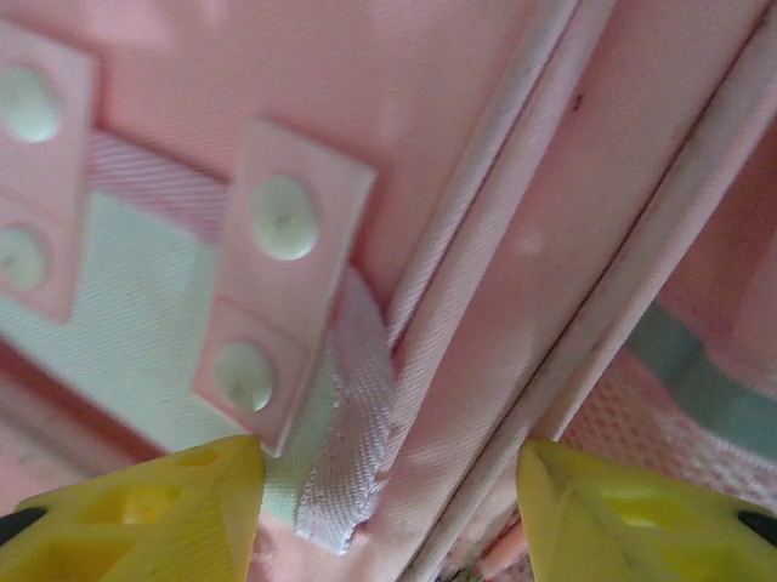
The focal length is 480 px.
* **pre-approach end effector alignment for the pink student bag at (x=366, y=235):** left 1 centimeter, then up 4 centimeters
* **measured depth of the pink student bag:** 9 centimeters
